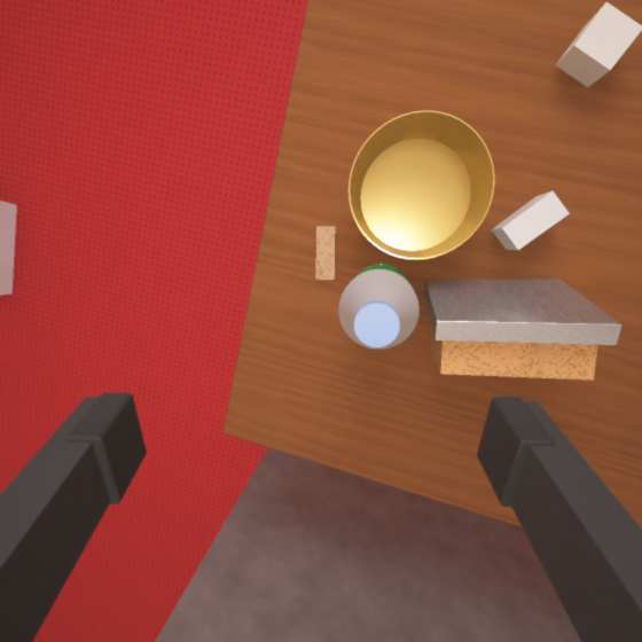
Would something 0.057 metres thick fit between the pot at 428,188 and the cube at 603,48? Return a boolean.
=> True
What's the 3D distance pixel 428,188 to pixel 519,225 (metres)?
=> 0.101
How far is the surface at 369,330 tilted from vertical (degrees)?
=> 90
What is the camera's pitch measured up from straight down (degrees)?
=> 14
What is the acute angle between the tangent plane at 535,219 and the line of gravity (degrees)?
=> 90
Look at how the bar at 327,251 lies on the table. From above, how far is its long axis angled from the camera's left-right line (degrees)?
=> 90
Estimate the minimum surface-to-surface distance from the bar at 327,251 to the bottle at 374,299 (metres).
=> 0.022
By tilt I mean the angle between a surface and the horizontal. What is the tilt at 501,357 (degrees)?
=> 0
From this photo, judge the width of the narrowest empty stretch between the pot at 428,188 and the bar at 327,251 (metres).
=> 0.032
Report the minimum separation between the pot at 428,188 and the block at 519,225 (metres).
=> 0.025
